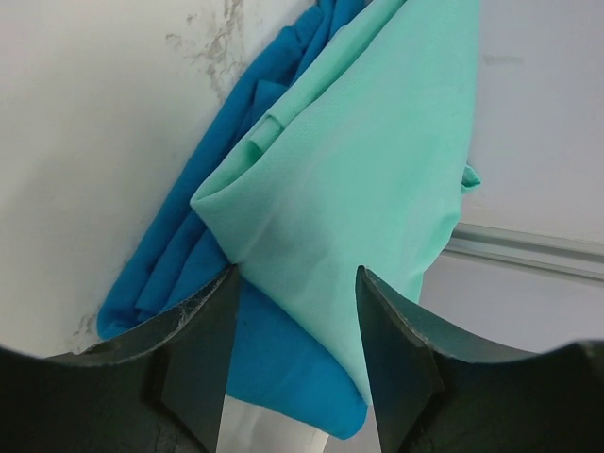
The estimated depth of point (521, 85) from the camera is 230 mm.
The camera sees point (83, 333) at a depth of 123 mm.
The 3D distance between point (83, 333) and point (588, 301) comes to 398 mm.
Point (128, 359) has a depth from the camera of 60 mm.
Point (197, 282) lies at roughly 134 mm from the camera.
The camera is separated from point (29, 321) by 109 mm.
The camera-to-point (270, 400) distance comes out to 176 mm.
